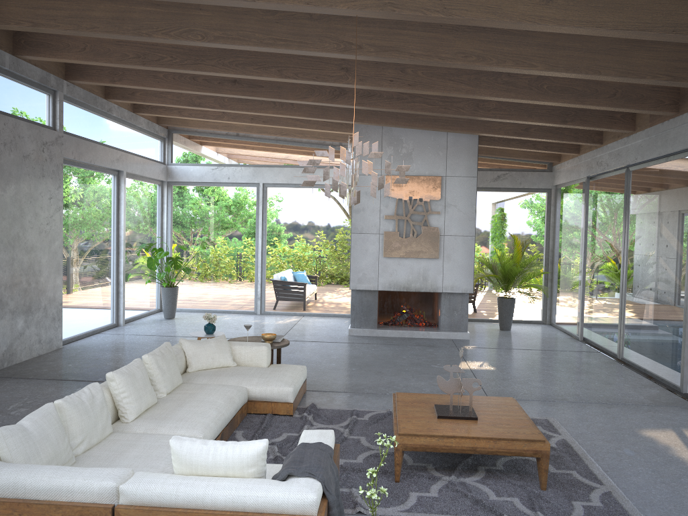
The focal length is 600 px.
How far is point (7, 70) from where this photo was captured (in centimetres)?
711

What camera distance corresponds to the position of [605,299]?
9.14 m

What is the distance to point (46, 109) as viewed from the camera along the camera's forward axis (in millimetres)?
8015

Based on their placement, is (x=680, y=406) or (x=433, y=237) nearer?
(x=680, y=406)

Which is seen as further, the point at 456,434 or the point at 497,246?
the point at 497,246

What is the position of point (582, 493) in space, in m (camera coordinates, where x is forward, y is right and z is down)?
(4.00, 1.60, 1.58)

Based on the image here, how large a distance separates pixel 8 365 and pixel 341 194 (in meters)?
5.24

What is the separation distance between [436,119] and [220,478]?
24.0 ft

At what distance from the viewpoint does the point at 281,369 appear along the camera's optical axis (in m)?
6.05

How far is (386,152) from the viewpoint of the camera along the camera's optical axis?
9.82 m

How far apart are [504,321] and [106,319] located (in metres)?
6.96

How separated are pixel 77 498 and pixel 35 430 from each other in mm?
659

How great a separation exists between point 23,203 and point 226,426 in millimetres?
4504

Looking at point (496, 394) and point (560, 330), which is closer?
point (496, 394)

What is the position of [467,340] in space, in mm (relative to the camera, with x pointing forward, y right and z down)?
(9793, 2037, 1353)

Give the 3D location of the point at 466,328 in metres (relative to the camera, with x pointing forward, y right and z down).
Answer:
(9.98, 2.05, 1.19)

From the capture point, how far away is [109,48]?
707 cm

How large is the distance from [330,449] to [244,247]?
363 inches

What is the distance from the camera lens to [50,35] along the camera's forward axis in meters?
7.11

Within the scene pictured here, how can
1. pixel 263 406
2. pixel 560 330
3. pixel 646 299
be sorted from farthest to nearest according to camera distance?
pixel 560 330
pixel 646 299
pixel 263 406

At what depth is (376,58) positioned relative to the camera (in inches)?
225

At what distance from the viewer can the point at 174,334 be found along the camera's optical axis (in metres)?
9.63

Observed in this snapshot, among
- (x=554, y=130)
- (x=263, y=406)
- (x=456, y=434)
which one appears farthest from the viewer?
(x=554, y=130)
